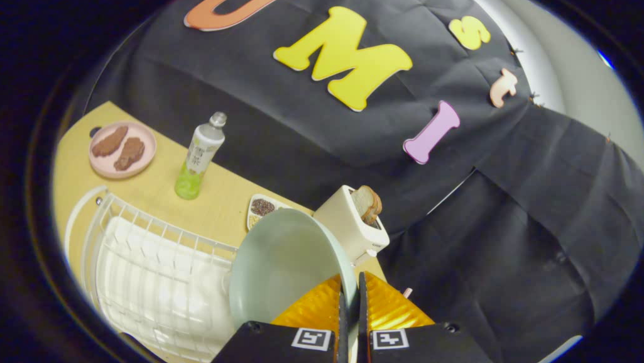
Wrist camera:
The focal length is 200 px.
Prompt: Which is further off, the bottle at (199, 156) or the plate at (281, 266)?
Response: bottle

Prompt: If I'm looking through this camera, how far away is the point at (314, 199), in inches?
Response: 30.6

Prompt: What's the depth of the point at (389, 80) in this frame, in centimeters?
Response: 55.8

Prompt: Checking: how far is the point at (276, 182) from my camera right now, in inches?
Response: 27.8

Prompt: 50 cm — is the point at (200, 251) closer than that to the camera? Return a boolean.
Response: true

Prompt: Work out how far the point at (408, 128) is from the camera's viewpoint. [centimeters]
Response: 66.3

